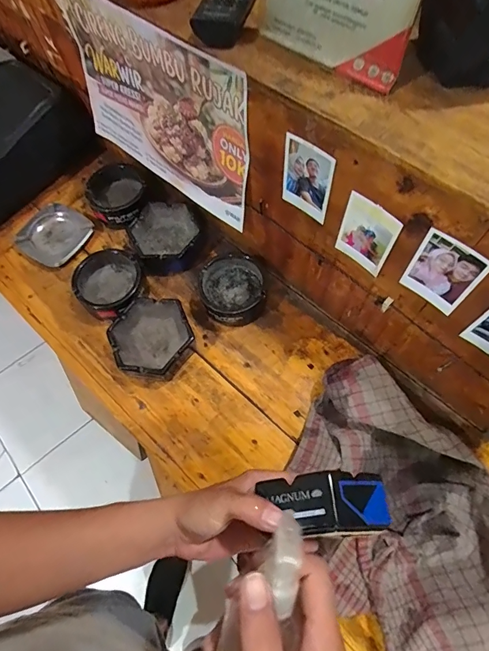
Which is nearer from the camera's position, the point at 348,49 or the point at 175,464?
the point at 348,49

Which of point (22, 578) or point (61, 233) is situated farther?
point (61, 233)

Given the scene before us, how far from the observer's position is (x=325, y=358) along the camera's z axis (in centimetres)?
56.0

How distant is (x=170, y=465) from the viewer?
0.518 meters

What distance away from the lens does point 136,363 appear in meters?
0.541

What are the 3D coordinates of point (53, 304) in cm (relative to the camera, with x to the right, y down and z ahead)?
(-30.6, -3.4, 62.7)

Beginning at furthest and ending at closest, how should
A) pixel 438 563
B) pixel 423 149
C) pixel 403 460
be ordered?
pixel 403 460 → pixel 438 563 → pixel 423 149

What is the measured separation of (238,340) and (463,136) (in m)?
0.367

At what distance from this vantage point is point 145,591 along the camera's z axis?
1.189 meters

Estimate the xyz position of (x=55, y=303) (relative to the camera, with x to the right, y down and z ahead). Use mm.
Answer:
(-303, -36, 626)

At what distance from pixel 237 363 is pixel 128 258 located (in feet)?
0.807

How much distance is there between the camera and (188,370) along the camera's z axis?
0.562 metres

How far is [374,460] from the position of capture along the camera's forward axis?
491mm

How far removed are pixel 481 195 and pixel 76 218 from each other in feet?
2.006

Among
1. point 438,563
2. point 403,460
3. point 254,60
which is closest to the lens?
point 254,60

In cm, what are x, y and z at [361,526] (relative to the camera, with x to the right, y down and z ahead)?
(9.2, 15.9, 30.9)

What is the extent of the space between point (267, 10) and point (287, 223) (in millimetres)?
217

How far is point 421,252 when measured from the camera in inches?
14.49

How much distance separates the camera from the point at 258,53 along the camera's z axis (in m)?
0.386

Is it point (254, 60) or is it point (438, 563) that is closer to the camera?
point (254, 60)

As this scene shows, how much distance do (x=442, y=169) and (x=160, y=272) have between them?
428 millimetres

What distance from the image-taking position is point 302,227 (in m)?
0.484
